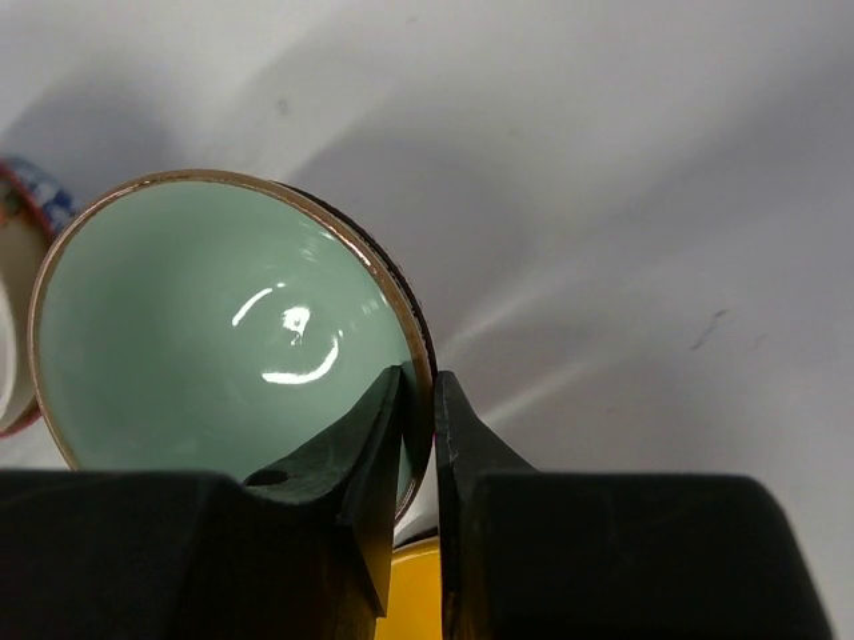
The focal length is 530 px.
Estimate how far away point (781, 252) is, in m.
0.180
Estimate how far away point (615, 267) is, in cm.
19.1
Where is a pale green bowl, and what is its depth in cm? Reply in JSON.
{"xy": [215, 316], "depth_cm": 16.7}
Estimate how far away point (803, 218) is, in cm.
17.6
